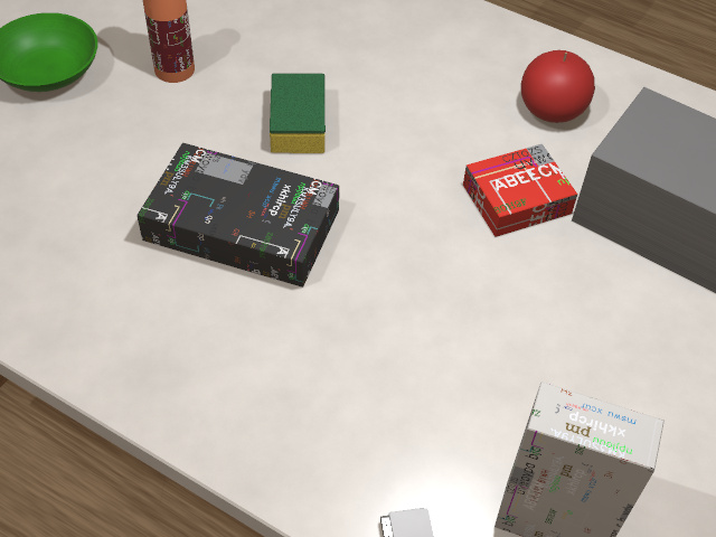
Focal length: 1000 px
Question: Tell me the distance between the camera and the bowl at (46, 52).
(1) 61.3 cm
(2) 116.0 cm
Answer: 2

Question: checking depth order, the spot at (592, 129) or the box at (578, 467) nearer the camera?
(1) the box at (578, 467)
(2) the spot at (592, 129)
Answer: 1

Question: From the camera, how far is the spot at (614, 474)?
(1) 70.0 cm
(2) 49.8 cm
(3) 98.3 cm
Answer: 1

Question: Which of these two is further from the camera: the spot at (8, 317), the spot at (3, 62)?
(1) the spot at (8, 317)
(2) the spot at (3, 62)
Answer: 2

Question: how far away is the sponge at (298, 113) from the camera in this shot
(1) 177.7 cm
(2) 106.5 cm
(3) 63.9 cm
(4) 296.4 cm
Answer: 2

Question: Is the spot at (298, 212) more than 200 cm from where the picture was taken?
(1) No
(2) Yes
Answer: 1

Question: Work out how far the spot at (457, 144) is from the camera's viewpoint.
(1) 236.5 cm
(2) 109.4 cm
Answer: 2

